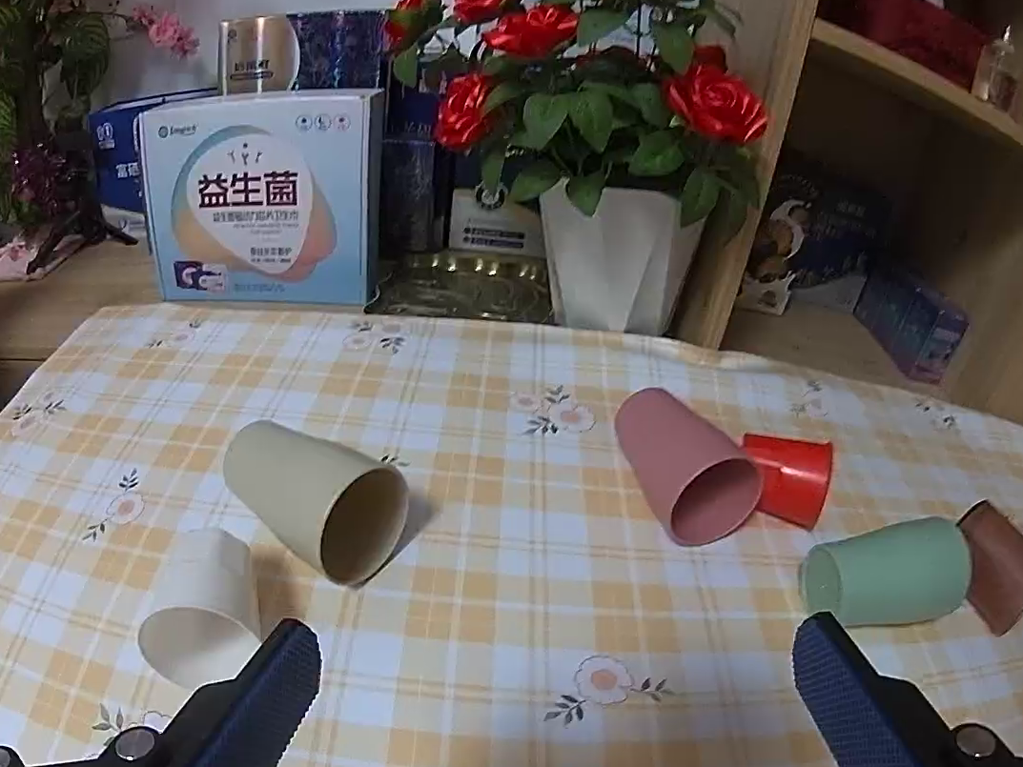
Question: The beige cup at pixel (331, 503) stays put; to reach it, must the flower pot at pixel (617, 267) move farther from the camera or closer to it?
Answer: closer

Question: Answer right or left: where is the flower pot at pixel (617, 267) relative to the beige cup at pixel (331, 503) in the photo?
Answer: right

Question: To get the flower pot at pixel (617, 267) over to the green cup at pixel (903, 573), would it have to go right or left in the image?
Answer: right

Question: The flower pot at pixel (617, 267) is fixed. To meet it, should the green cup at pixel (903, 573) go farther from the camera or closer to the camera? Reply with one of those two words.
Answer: farther

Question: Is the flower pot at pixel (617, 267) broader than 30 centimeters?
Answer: no

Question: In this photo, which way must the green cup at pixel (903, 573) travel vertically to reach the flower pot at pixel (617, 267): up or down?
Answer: up

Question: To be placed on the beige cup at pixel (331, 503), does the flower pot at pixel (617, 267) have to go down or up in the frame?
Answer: down

